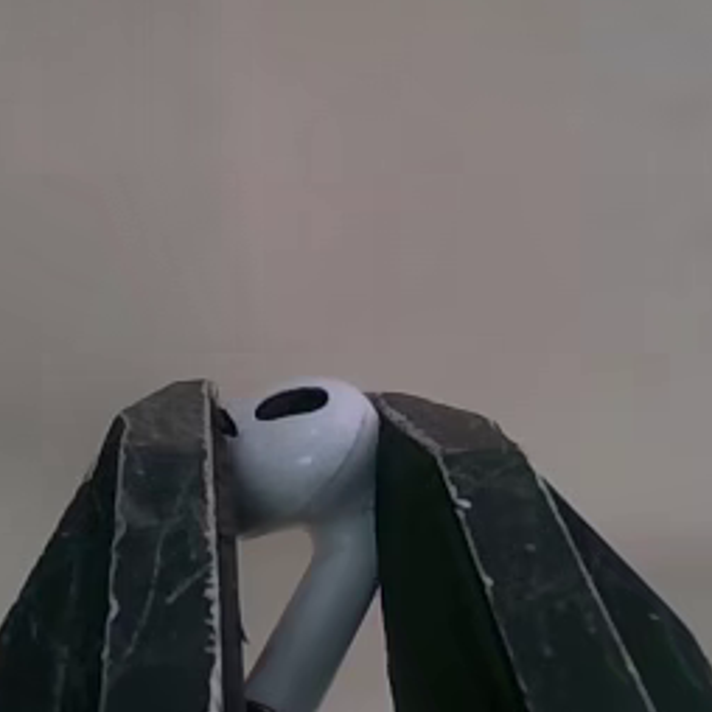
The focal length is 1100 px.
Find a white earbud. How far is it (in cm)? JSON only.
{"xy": [306, 435], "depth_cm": 9.5}
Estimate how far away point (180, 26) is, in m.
0.11
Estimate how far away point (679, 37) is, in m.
0.10
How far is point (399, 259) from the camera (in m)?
0.10
